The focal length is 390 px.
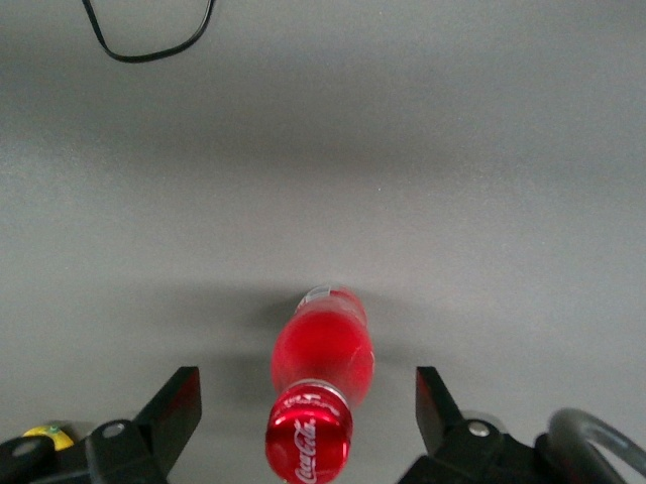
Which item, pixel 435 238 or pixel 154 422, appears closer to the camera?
pixel 154 422

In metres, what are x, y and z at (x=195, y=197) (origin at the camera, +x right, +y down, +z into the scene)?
(-0.101, -0.035, 0.298)

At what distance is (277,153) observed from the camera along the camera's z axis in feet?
0.967

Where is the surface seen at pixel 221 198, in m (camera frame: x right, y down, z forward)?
(-0.081, -0.034, 0.297)

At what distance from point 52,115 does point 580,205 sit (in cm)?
40.9

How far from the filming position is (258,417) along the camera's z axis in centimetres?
30.2

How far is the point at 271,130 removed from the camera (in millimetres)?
294

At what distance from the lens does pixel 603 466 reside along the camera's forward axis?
8.4cm

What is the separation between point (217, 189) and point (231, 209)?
0.062 feet

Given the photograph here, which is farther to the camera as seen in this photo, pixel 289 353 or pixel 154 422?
pixel 289 353

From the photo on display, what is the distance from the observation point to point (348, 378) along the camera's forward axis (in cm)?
15.0

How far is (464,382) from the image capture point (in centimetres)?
29.7

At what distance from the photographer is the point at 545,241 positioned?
29.1 cm

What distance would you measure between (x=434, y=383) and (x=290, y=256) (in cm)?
18.9

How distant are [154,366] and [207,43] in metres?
0.253

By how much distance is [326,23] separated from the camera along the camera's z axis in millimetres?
289

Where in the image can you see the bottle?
(321, 374)

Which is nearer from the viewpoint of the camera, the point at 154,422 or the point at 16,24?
the point at 154,422
